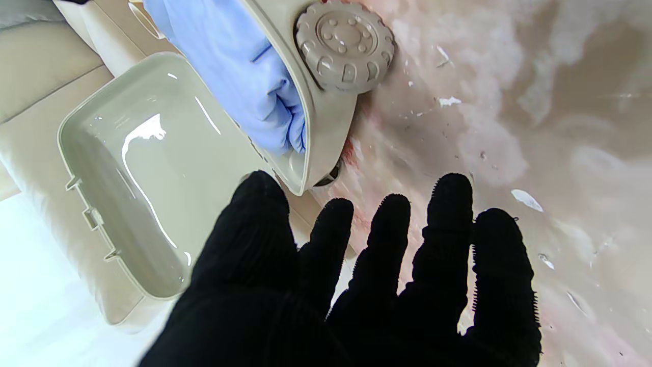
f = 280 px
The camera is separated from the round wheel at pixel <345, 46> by 15.3 centimeters.
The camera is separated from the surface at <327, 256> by 12.6 centimeters.
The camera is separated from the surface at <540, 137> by 13.0 centimeters.
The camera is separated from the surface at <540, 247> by 16.3 centimeters.
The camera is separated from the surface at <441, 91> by 16.0 centimeters.
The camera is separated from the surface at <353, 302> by 11.2 centimeters.
